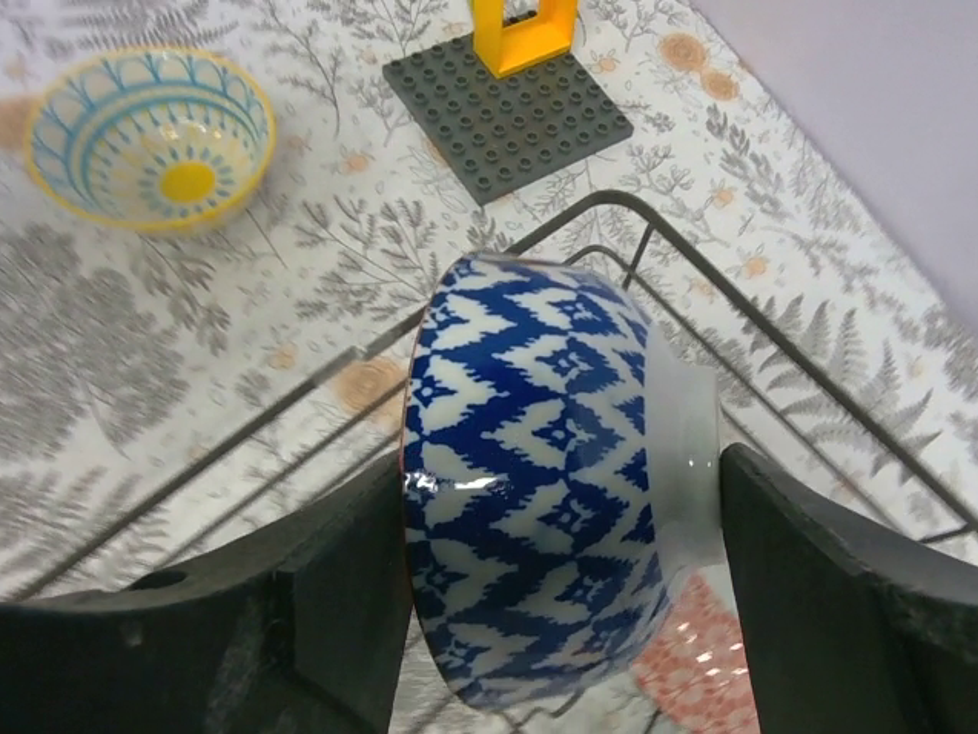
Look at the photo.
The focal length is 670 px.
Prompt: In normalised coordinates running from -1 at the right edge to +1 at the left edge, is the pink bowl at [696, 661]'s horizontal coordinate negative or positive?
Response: negative

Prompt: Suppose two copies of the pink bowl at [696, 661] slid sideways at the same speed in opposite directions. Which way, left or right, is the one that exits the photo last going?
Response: left

